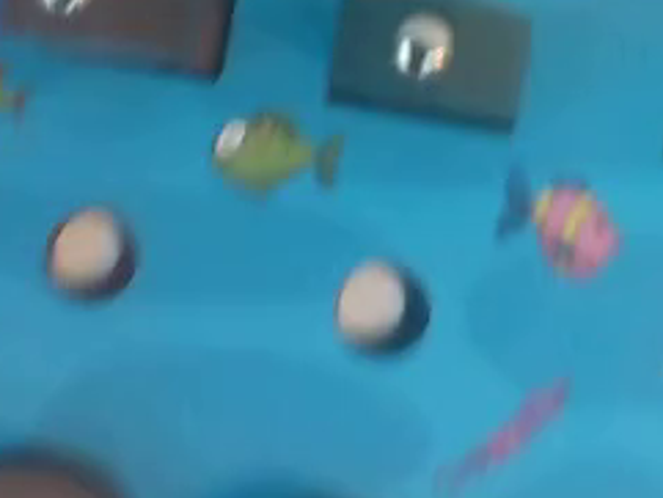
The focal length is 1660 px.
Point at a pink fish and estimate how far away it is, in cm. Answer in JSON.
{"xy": [546, 403], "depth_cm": 21.4}
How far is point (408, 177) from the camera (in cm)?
21.7
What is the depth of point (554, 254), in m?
0.215
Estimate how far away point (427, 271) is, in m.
0.216
